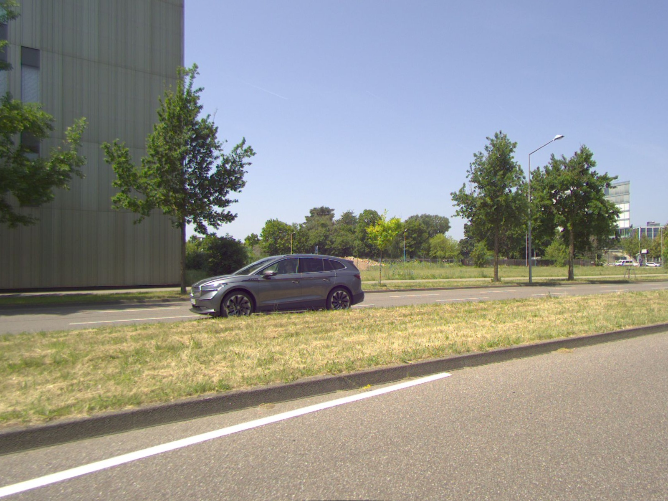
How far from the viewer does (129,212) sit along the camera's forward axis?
77.5 ft

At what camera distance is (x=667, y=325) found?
8.58 metres

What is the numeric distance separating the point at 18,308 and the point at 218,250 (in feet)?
59.6

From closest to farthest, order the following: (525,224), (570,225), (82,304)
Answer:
(82,304)
(525,224)
(570,225)

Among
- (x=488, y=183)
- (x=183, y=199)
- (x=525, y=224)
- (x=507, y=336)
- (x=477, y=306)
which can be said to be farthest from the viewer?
(x=525, y=224)

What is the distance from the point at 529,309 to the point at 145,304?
1189cm

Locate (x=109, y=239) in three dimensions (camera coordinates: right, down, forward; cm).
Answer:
(-1237, -56, 2310)

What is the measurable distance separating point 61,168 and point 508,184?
949 inches

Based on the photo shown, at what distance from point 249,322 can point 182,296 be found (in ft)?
35.0

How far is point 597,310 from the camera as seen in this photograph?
944cm

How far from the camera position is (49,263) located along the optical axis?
71.5 ft

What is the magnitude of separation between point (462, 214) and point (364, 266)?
19668 millimetres

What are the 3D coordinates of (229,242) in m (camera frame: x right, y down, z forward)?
(-7.85, -0.59, 31.31)

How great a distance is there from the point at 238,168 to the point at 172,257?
327 inches

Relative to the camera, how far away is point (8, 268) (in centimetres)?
2095

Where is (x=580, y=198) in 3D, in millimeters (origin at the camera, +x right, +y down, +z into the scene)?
(19755, -4016, 32281)

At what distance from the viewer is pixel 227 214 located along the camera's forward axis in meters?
20.5

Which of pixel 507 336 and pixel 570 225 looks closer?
pixel 507 336

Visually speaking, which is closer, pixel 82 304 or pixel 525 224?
pixel 82 304

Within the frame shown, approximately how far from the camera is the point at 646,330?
26.0 feet

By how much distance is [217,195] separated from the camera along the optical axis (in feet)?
59.6

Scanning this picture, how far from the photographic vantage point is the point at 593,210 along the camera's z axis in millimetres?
32870

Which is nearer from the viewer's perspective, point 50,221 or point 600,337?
point 600,337
